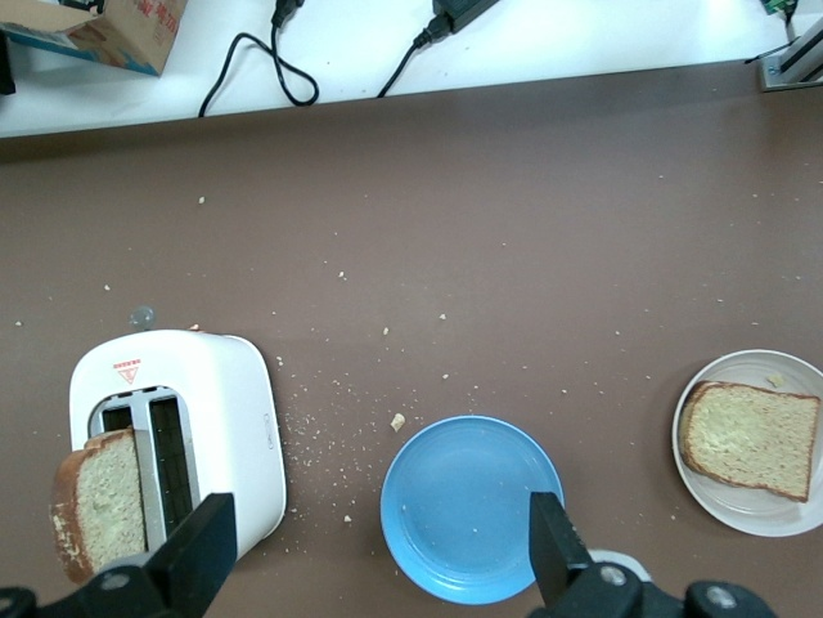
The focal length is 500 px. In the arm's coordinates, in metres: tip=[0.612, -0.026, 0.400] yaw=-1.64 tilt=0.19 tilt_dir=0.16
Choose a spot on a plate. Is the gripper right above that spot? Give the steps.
Plate: at (461, 482)
Spot straight below the gripper: (424, 402)
Error right in the picture ≈ 0.039 m
Error up in the picture ≈ -0.089 m
Picture right, in the arm's axes = (cos(yaw), sin(yaw)) = (cos(-1.64), sin(-1.64)) = (-0.069, -0.998)
Picture up, in the arm's axes = (-sin(yaw), cos(yaw)) = (0.998, -0.069)
Move = error right × picture right + error up × picture up = 0.039 × (-0.069, -0.998) + (-0.089) × (0.998, -0.069) = (-0.092, -0.033) m
Goal = tip + move = (0.612, -0.026) + (-0.092, -0.033) = (0.520, -0.059) m
Length of the move = √((-0.092)² + (-0.033)²) = 0.098 m
Lined up (within 0.02 m)? 0.098 ≥ 0.02, so no
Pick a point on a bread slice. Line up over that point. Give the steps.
Bread slice: at (95, 492)
Spot straight below the gripper: (424, 402)
Error right in the picture ≈ -0.241 m
Error up in the picture ≈ -0.048 m
Picture right, in the arm's axes = (cos(yaw), sin(yaw)) = (cos(-1.64), sin(-1.64)) = (-0.069, -0.998)
Picture up, in the arm's axes = (-sin(yaw), cos(yaw)) = (0.998, -0.069)
Move = error right × picture right + error up × picture up = -0.241 × (-0.069, -0.998) + (-0.048) × (0.998, -0.069) = (-0.031, 0.244) m
Goal = tip + move = (0.612, -0.026) + (-0.031, 0.244) = (0.581, 0.218) m
Length of the move = √((-0.031)² + 0.244²) = 0.246 m
Lined up to begin with (within 0.02 m)? 0.246 ≥ 0.02, so no
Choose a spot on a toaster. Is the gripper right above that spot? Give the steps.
Toaster: at (193, 392)
Spot straight below the gripper: (424, 402)
Error right in the picture ≈ -0.191 m
Error up in the picture ≈ 0.024 m
Picture right, in the arm's axes = (cos(yaw), sin(yaw)) = (cos(-1.64), sin(-1.64)) = (-0.069, -0.998)
Picture up, in the arm's axes = (-sin(yaw), cos(yaw)) = (0.998, -0.069)
Move = error right × picture right + error up × picture up = -0.191 × (-0.069, -0.998) + 0.024 × (0.998, -0.069) = (0.037, 0.189) m
Goal = tip + move = (0.612, -0.026) + (0.037, 0.189) = (0.649, 0.163) m
Length of the move = √(0.037² + 0.189²) = 0.193 m
Lined up (within 0.02 m)? 0.193 ≥ 0.02, so no
